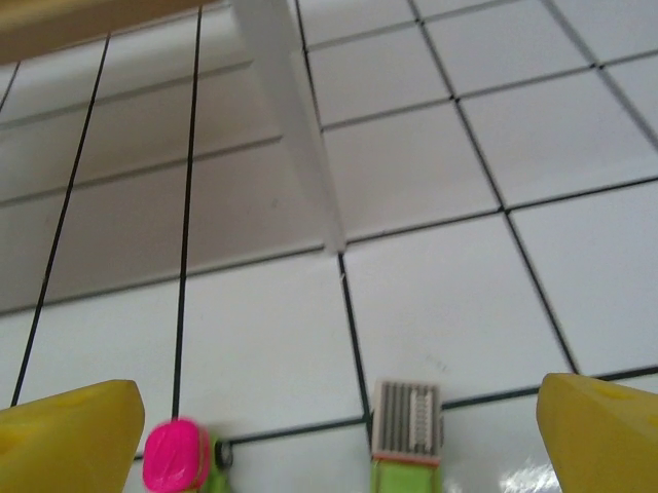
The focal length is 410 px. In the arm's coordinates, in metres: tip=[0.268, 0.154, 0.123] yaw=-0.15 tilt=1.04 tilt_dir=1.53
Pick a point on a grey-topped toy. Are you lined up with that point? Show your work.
Grey-topped toy: at (406, 426)
Going straight down, the gripper lands at: (374, 444)
Gap right in the picture ≈ 0.013 m
Gap up in the picture ≈ 0.006 m
Picture right, in the arm's axes = (cos(yaw), sin(yaw)) = (cos(-0.15), sin(-0.15)) = (0.989, -0.149)
Picture up, in the arm's axes = (-sin(yaw), cos(yaw)) = (0.149, 0.989)
Move = gap right × picture right + gap up × picture up = 0.013 × (0.989, -0.149) + 0.006 × (0.149, 0.989) = (0.014, 0.004) m
Goal = tip + move = (0.268, 0.154) + (0.014, 0.004) = (0.282, 0.158) m
Length of the move = √(0.014² + 0.004²) = 0.015 m
Lined up (within 0.02 m)? 0.015 < 0.02, so yes
